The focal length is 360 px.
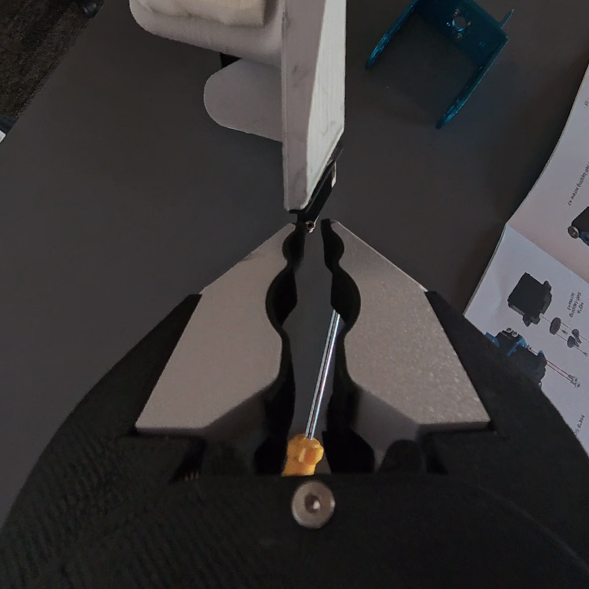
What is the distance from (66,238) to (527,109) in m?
0.27

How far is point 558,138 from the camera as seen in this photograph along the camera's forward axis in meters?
0.21

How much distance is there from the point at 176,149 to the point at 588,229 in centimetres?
24.0

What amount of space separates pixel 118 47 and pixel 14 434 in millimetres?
184

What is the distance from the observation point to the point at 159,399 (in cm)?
7.3

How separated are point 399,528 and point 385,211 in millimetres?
165

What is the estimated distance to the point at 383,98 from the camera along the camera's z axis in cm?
19.4

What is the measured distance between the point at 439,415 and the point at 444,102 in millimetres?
203

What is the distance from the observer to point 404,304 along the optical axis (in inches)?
3.59

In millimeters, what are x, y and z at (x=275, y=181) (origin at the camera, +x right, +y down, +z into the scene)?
(-10, -61, 184)

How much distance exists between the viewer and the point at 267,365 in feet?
0.26

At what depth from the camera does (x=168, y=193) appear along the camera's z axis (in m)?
0.18

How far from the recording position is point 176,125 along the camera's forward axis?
6.97 inches

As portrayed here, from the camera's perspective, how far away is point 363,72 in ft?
0.63

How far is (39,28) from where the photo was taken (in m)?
1.19

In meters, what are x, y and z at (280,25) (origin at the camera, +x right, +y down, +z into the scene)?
(-0.004, -0.069, 0.085)

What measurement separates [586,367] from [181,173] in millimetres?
252

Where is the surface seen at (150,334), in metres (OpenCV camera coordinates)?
(-0.033, 0.009, 0.087)
